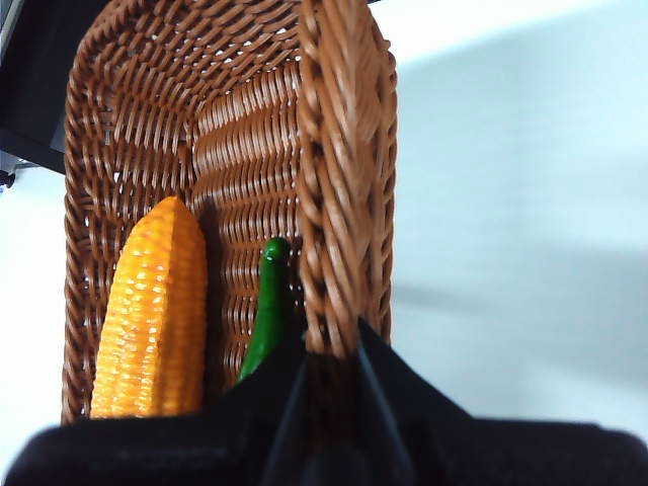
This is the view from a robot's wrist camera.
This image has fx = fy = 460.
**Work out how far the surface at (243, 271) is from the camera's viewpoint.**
~8.5 inches

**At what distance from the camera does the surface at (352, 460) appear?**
~3.6 inches

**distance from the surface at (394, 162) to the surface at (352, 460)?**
~3.6 inches

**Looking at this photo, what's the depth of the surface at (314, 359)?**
~4.3 inches

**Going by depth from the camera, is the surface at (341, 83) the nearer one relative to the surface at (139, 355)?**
Yes

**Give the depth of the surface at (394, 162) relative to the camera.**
~5.9 inches

